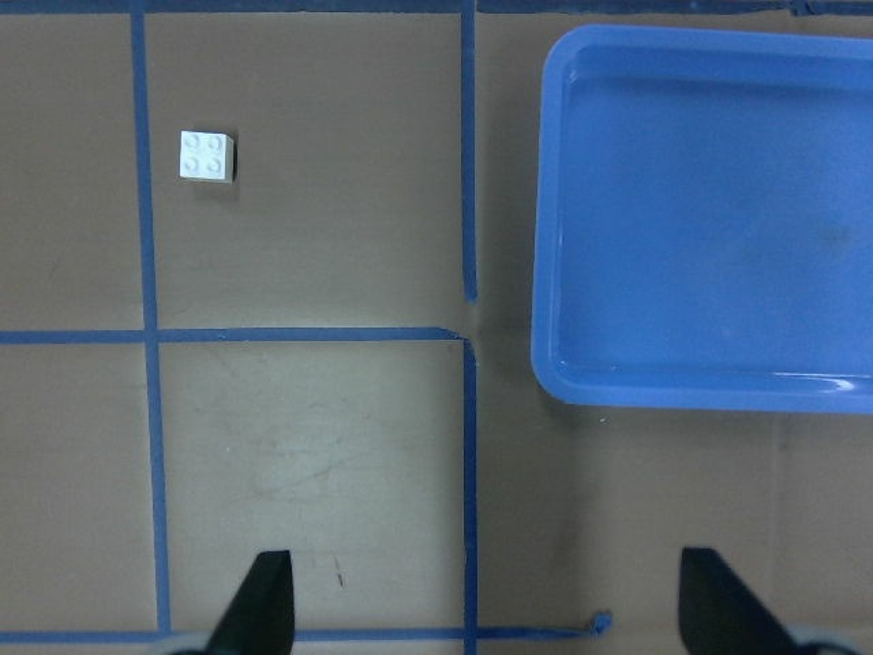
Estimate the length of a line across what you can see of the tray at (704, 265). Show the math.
Physical size: about 25.8 cm
Edge pixels: (701, 407), (713, 32)
Apparent size = sqrt((713 - 701)^2 + (407 - 32)^2) = 375 px
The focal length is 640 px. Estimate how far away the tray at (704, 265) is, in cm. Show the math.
Distance from the camera = focal length * physical size / apparent size = 640 * 25.8 / 375 = 44.0 cm
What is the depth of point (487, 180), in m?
0.459
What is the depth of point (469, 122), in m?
0.453
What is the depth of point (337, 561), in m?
0.487
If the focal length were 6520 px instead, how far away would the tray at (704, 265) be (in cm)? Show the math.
Distance from the camera = focal length * physical size / apparent size = 6520 * 25.8 / 375 = 448.6 cm
